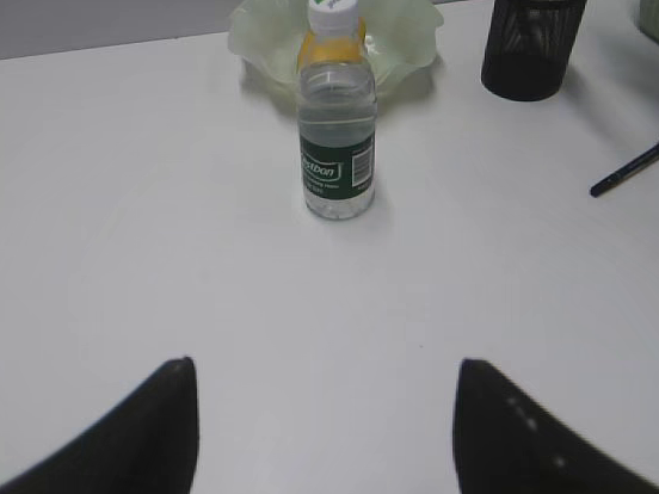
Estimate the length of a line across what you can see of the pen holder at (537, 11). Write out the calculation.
Real size ≈ 7.4 cm
Edge pixels: (491, 27), (573, 43)
Size in the image = √((573 - 491)² + (43 - 27)²) = 84 px
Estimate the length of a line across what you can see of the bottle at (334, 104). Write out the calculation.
Real size ≈ 5.4 cm
Edge pixels: (299, 104), (375, 104)
Size in the image = 375 - 299 = 76 px
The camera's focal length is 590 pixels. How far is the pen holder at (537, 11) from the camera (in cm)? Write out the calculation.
Distance = focal length × real size / size in the image = 590 × 7.4 / 84 = 52.0 cm
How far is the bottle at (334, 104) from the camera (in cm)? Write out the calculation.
Distance = focal length × real size / size in the image = 590 × 5.4 / 76 = 41.9 cm
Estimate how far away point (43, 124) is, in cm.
58.2
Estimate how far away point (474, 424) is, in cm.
10.5
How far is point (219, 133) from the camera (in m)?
0.563
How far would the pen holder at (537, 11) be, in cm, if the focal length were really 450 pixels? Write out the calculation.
Distance = focal length × real size / size in the image = 450 × 7.4 / 84 = 39.6 cm
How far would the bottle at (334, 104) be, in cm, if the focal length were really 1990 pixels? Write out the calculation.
Distance = focal length × real size / size in the image = 1990 × 5.4 / 76 = 141.4 cm
